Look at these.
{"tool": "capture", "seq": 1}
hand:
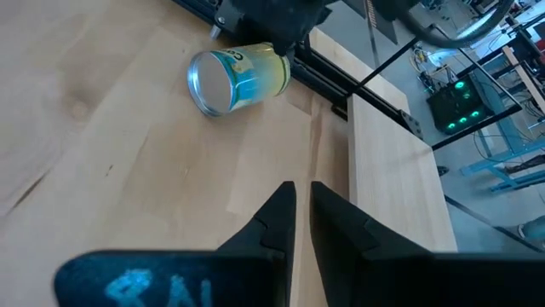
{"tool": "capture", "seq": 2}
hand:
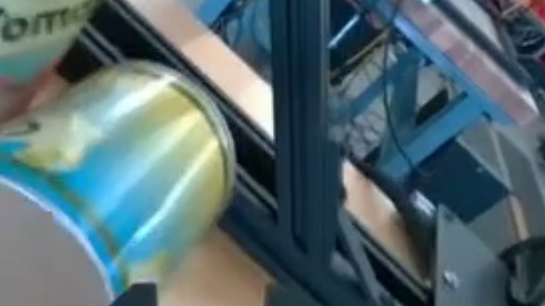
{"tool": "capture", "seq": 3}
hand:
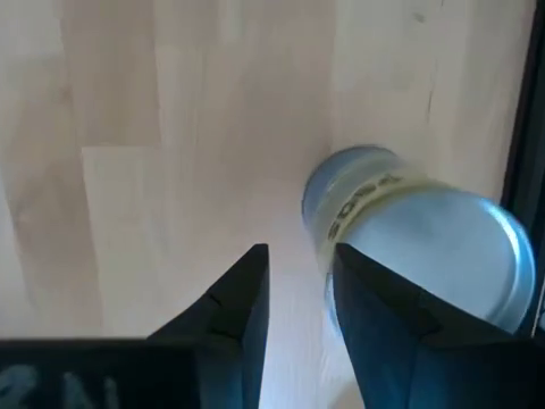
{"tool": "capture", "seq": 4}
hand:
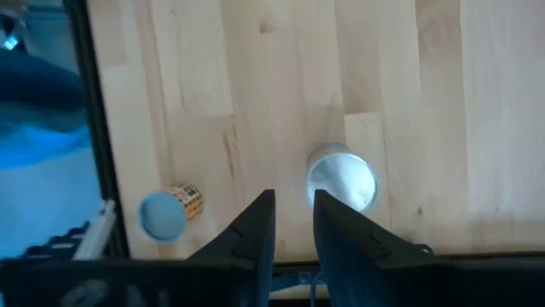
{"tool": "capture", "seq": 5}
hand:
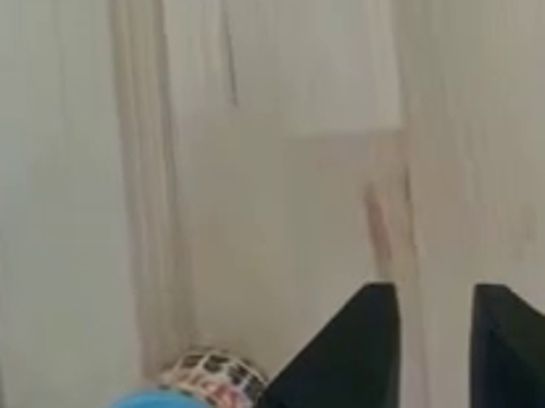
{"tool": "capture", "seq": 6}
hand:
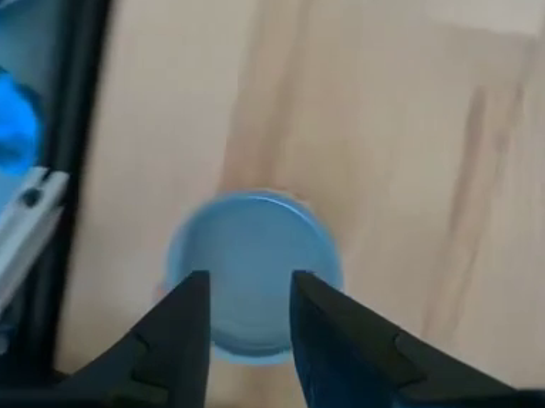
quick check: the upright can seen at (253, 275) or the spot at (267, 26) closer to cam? the upright can seen at (253, 275)
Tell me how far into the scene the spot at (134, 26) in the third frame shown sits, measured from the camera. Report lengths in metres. 0.2 metres
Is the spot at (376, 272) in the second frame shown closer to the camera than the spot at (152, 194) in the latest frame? no
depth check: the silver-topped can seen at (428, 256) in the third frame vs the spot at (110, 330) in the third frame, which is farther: the spot at (110, 330) in the third frame
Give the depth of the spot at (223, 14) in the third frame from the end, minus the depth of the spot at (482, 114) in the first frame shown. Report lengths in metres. -2.6 metres
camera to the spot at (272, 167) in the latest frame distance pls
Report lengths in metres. 0.2 metres
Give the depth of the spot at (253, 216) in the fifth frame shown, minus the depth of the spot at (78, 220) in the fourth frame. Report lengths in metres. -1.0 metres
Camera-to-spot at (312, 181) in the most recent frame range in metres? 0.2 metres
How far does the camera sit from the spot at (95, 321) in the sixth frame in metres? 0.2 metres
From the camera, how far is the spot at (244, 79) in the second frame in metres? 0.5 metres
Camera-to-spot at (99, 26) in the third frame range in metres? 0.2 metres
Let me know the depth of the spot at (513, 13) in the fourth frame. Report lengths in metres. 0.3 metres
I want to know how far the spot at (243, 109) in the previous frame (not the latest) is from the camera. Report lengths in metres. 0.3 metres
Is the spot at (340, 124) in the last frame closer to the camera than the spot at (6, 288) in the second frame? no
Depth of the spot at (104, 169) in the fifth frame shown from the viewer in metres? 0.4 metres
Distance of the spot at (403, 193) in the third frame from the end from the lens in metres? 0.3 metres
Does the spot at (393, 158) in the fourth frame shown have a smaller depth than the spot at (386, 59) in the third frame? no
